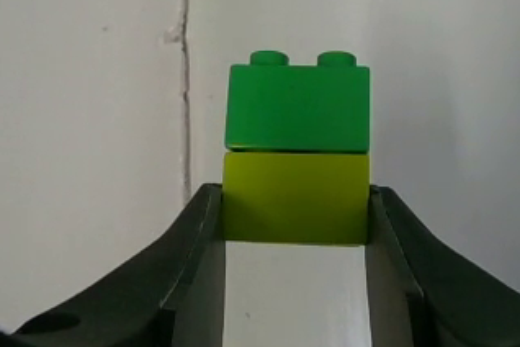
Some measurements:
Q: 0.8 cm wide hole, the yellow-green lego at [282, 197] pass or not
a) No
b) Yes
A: a
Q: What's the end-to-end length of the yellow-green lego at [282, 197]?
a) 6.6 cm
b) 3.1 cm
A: b
